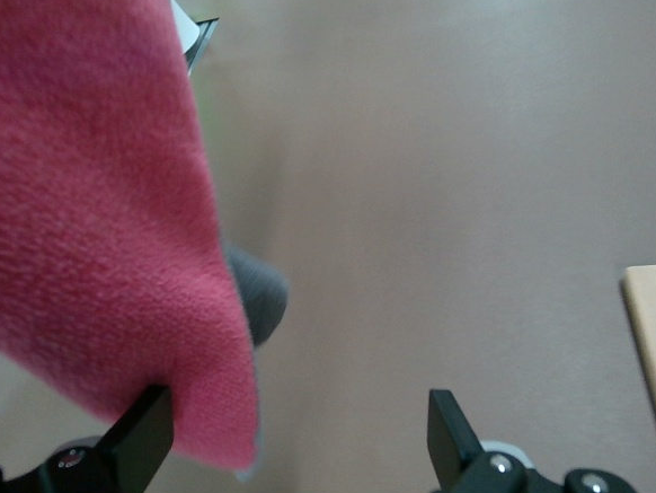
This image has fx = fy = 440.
Give the depth of the point at (x=121, y=329) relative to the camera. (in cm) Just the number.
12.6
For this photo, is the point at (x=581, y=336) or the point at (x=637, y=108) closer to the camera?
point at (x=581, y=336)
distance camera the point at (x=25, y=304)
(in cm) Just the number.
10.9
How far away from the viewer does the point at (x=599, y=386) sit? (in cm) Just the number.
32.7
Depth estimate for the point at (x=324, y=455), please. (in cm) Just the number.
36.4
